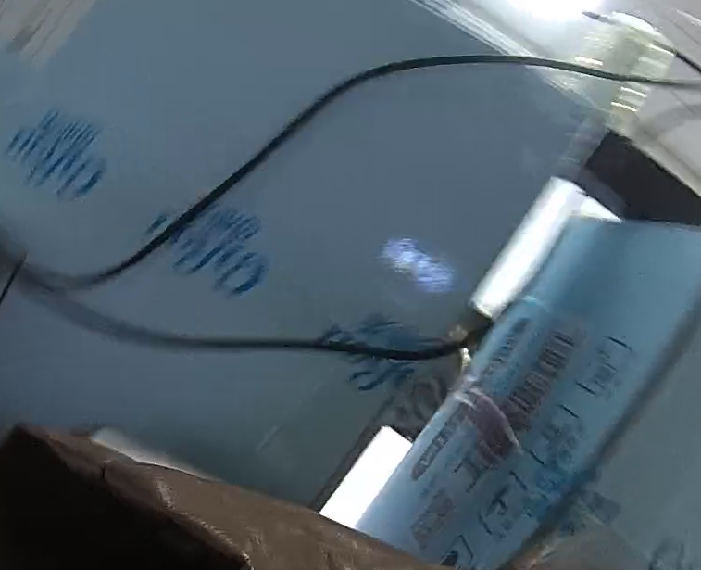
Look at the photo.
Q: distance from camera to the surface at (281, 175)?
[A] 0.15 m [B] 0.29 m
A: B
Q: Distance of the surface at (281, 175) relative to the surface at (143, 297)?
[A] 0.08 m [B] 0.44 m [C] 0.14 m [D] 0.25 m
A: A
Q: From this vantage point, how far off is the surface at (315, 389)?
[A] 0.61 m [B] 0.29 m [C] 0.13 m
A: B
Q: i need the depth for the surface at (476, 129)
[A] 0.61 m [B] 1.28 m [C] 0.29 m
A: C
